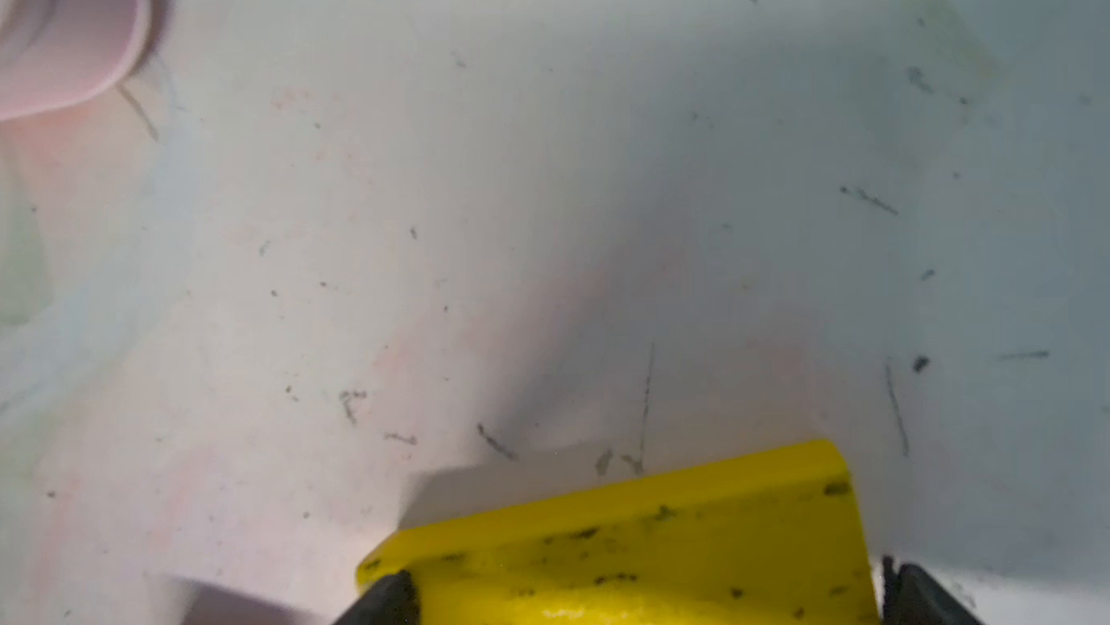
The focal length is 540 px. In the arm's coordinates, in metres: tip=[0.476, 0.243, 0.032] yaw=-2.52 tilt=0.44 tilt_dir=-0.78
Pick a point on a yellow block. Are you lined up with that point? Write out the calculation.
Yellow block: at (635, 586)
Spot straight below the gripper: (641, 593)
Offset right in the image ≈ 0.000 m
Offset up in the image ≈ 0.003 m
Image right, in the arm's axes = (cos(yaw), sin(yaw)) = (cos(-2.52), sin(-2.52)) = (-0.813, -0.582)
Image up, in the arm's axes = (-sin(yaw), cos(yaw)) = (0.582, -0.813)
Move = offset right * image right + offset up * image up = 0.000 * (-0.813, -0.582) + 0.003 * (0.582, -0.813) = (0.002, -0.002) m
New position = tip + move = (0.476, 0.243) + (0.002, -0.002) = (0.478, 0.241) m
Distance to move = sqrt(0.002^2 + (-0.002)^2) = 0.003 m
Lined up (within 0.02 m)? 0.003 < 0.02, so yes
